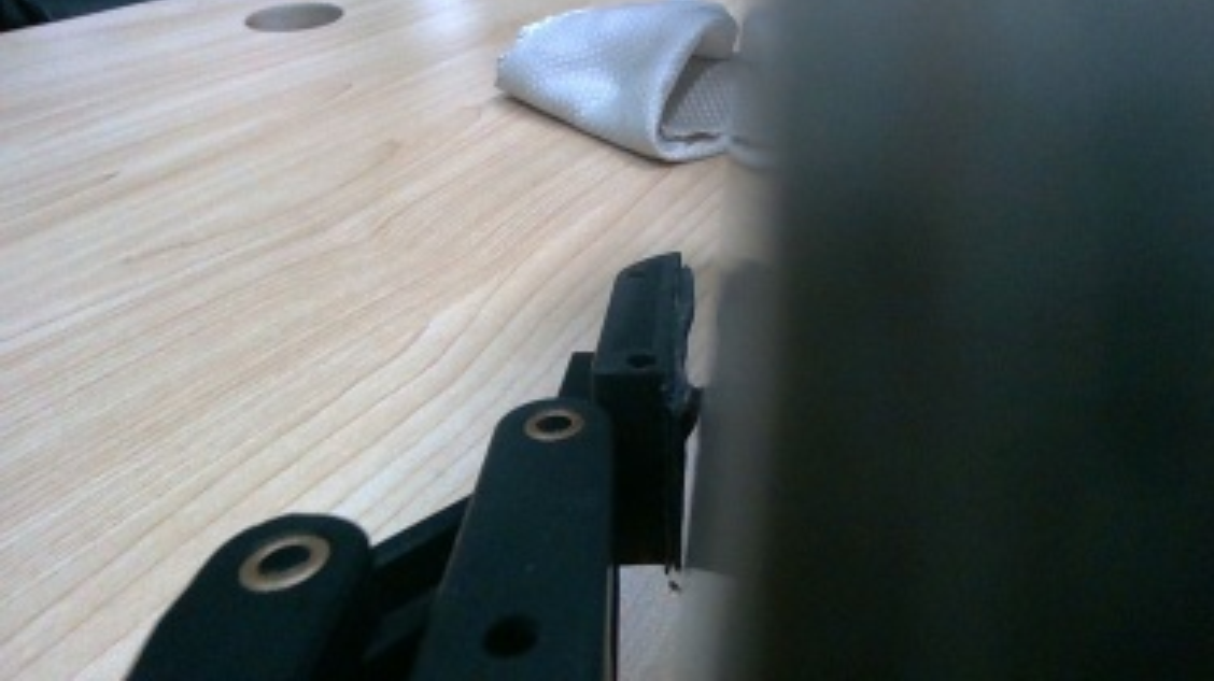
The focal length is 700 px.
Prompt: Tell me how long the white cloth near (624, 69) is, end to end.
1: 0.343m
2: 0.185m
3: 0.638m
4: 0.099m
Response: 4

